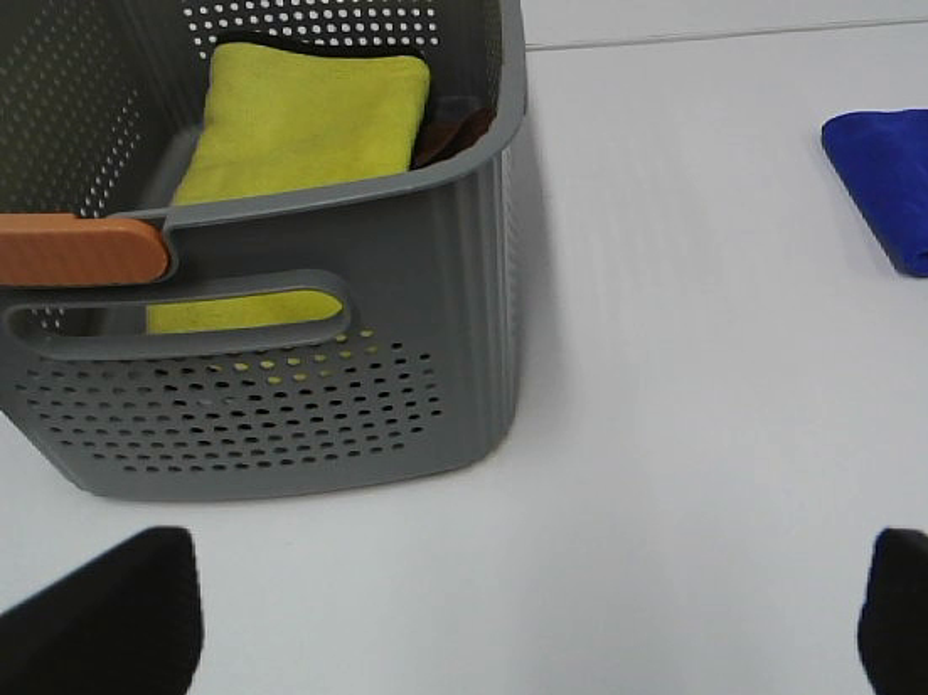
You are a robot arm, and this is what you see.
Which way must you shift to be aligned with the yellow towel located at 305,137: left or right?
Going by the photo, left.

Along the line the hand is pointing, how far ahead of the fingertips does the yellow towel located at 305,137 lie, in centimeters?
41.7 centimeters or so.

